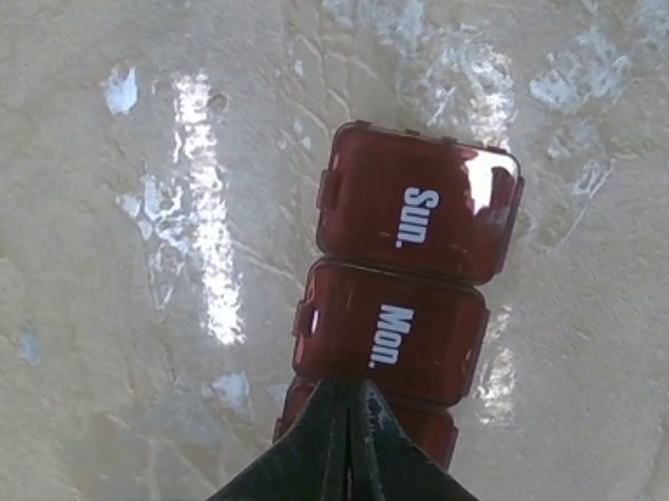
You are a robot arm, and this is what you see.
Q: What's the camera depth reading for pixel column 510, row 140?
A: approx. 16.0 cm
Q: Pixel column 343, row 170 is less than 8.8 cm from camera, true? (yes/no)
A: no
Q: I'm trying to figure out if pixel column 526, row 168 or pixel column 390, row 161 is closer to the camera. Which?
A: pixel column 390, row 161
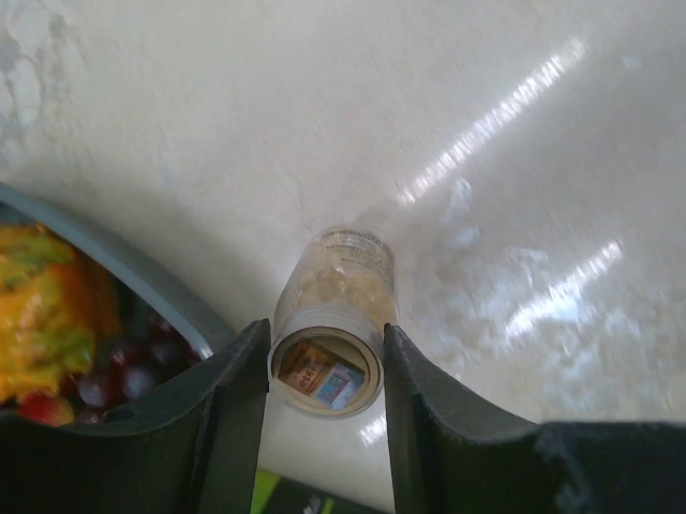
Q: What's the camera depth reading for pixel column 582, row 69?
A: approx. 22.6 cm
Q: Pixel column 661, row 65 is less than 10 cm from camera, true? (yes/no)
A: no
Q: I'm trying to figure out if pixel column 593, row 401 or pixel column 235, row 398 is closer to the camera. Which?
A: pixel column 235, row 398
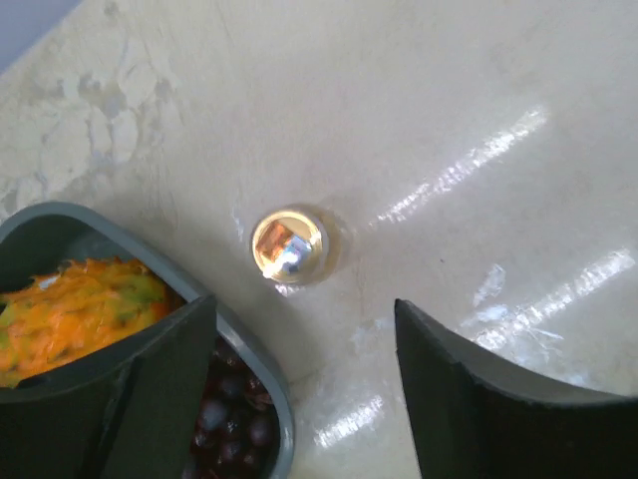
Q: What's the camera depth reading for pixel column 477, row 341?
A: approx. 27.5 cm
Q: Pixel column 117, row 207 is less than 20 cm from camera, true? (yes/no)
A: no
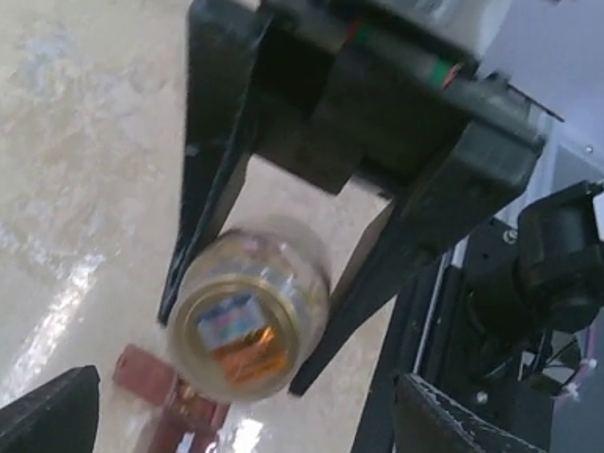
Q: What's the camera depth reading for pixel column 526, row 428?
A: approx. 49.4 cm
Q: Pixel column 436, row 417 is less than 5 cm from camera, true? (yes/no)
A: no
